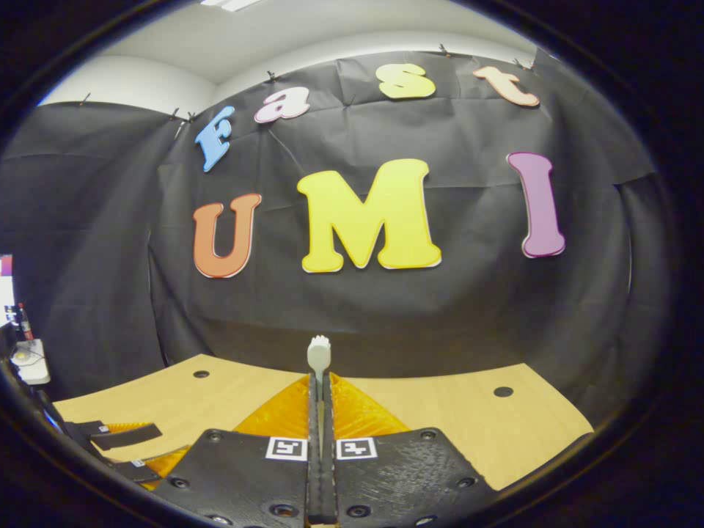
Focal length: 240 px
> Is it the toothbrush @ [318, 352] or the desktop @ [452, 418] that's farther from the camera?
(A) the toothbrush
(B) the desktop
B
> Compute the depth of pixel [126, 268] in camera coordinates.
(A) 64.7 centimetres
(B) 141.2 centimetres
A
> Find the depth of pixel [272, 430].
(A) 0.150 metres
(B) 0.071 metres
B
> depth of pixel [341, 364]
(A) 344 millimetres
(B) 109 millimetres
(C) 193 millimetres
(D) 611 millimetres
D
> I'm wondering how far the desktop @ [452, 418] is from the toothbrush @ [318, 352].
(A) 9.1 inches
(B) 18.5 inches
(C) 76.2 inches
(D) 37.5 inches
B
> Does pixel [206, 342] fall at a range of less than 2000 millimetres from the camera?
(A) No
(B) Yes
B
